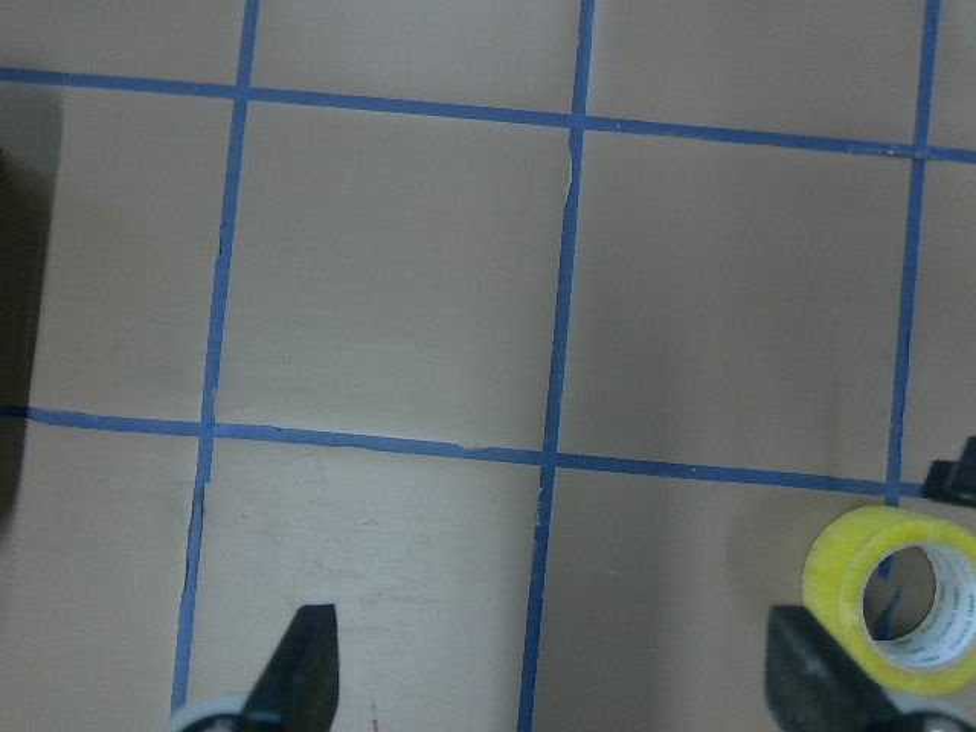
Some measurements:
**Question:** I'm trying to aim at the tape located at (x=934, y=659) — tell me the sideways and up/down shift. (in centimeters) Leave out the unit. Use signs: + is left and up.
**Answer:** -27.2, -16.4

